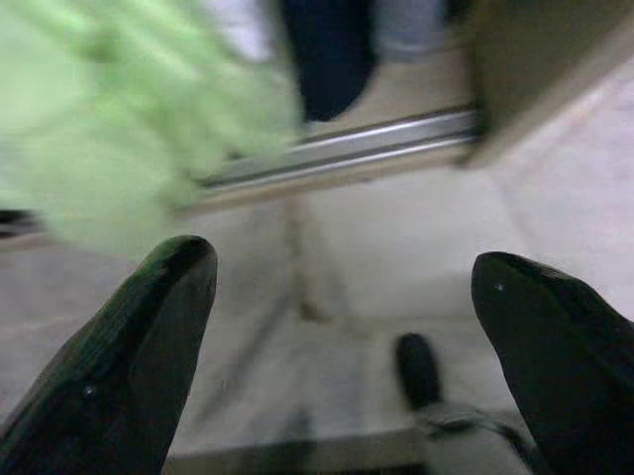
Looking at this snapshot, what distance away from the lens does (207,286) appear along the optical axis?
9.7 cm

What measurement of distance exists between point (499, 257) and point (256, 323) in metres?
0.62

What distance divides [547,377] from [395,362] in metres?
0.60

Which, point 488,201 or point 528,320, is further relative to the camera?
point 488,201

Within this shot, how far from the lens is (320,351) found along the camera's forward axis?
660 mm

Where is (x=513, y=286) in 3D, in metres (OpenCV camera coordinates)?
(0.041, 0.010, 0.084)

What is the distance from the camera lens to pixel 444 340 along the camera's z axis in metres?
0.64

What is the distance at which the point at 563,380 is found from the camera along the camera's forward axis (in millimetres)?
67

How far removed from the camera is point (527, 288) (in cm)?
7.9

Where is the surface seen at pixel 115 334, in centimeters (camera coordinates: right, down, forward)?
(-3.1, 1.5, 6.0)

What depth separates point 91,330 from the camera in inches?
2.46

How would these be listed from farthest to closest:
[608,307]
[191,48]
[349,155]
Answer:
[349,155]
[191,48]
[608,307]

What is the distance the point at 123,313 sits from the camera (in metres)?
0.07

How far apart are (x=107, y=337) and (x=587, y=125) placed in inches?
30.14

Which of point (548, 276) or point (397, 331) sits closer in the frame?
point (548, 276)

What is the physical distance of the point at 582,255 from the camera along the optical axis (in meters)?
0.63

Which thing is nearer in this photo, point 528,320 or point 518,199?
point 528,320

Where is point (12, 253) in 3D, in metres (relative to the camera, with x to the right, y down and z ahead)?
(-0.630, 0.032, 0.822)

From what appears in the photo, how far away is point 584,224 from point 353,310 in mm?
394

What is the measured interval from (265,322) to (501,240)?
407mm

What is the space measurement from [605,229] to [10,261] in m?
1.10

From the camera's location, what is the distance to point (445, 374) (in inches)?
25.08

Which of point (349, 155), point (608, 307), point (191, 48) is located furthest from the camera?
point (349, 155)
